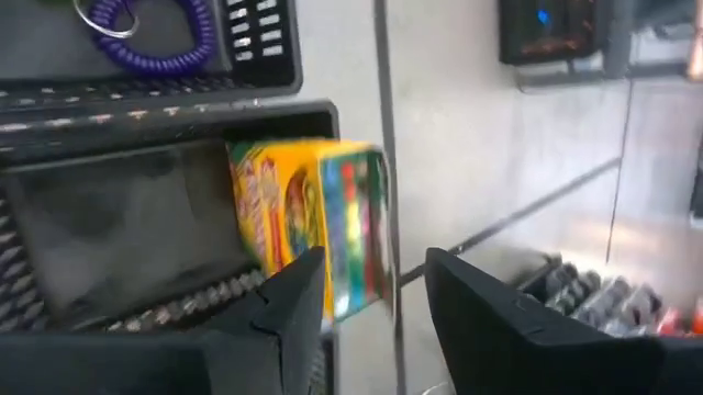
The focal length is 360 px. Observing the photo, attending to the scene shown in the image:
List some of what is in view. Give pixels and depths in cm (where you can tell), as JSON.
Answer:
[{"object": "purple coiled band", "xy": [154, 26]}, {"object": "yellow-and-green crayon box", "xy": [313, 224], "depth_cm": 14.7}]

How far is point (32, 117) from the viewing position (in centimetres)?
11.8

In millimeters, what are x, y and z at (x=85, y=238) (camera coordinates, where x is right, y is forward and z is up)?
(-127, 170, -18)

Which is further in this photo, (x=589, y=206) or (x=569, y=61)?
(x=589, y=206)

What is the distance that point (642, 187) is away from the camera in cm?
417.5

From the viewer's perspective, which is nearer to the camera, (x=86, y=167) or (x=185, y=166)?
(x=86, y=167)

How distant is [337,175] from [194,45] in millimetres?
114

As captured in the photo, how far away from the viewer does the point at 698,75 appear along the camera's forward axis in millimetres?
1693

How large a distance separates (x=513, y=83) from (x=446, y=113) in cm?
69.7

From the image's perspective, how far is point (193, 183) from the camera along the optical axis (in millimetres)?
198

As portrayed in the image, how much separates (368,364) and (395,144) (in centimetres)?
105.0

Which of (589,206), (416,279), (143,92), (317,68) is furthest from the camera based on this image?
(589,206)

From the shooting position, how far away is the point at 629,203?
3987 millimetres

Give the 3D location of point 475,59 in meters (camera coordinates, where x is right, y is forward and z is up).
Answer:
(0.687, 1.922, 0.765)

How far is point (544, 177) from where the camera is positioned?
2686 mm

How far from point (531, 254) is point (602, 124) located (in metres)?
1.544

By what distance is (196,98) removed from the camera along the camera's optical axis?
0.482 ft

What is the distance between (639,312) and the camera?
2.223 meters
